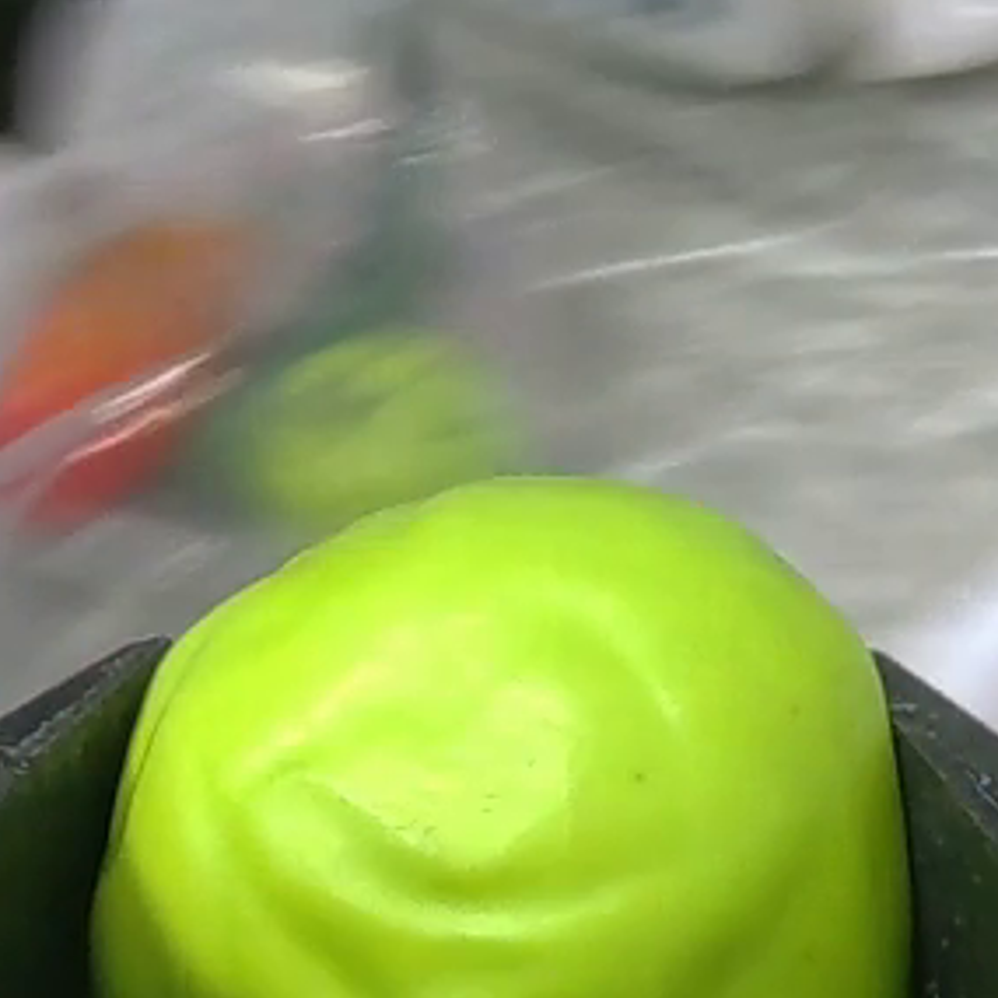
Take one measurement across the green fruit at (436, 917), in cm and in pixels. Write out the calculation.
Actual size ≈ 6.7 cm
Edges: (96, 917), (905, 917)
Size in pixels = 905 - 96 = 809 px
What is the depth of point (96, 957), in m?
0.118
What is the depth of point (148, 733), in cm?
12.2
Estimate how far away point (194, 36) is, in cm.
54.0
